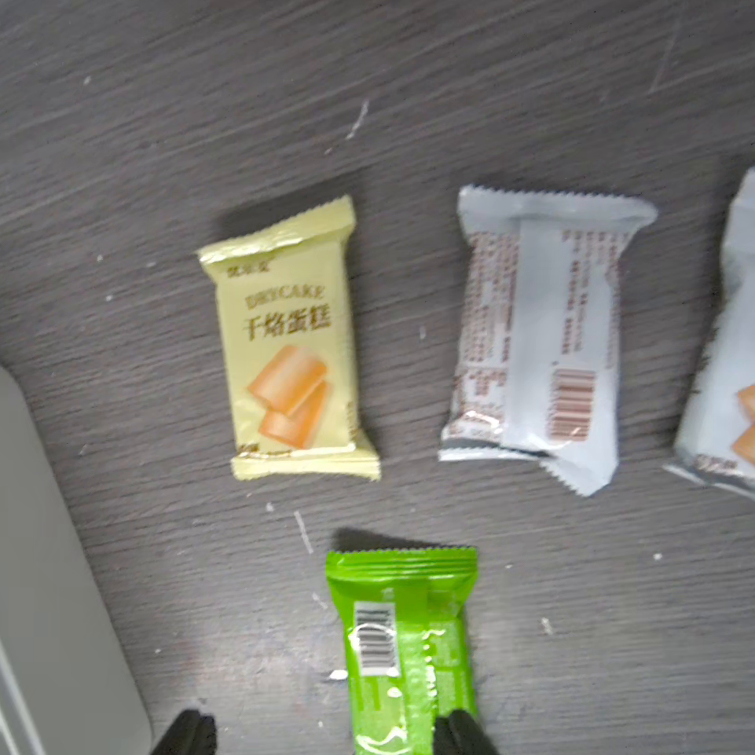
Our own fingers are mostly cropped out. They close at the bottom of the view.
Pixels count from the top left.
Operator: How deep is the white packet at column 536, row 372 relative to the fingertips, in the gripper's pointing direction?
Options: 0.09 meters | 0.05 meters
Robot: 0.09 meters
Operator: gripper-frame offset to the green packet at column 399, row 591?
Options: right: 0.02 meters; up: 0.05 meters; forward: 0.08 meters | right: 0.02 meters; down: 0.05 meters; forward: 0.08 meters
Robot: right: 0.02 meters; down: 0.05 meters; forward: 0.08 meters
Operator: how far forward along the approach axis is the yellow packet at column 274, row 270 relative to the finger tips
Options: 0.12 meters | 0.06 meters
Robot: 0.12 meters
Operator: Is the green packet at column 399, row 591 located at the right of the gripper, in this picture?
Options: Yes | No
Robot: Yes
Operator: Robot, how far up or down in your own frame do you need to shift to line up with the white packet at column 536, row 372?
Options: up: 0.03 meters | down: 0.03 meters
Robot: up: 0.03 meters
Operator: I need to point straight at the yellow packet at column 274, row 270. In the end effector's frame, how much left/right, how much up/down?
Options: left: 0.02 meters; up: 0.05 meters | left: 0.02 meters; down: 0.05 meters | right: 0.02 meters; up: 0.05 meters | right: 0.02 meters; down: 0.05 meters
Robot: left: 0.02 meters; up: 0.05 meters
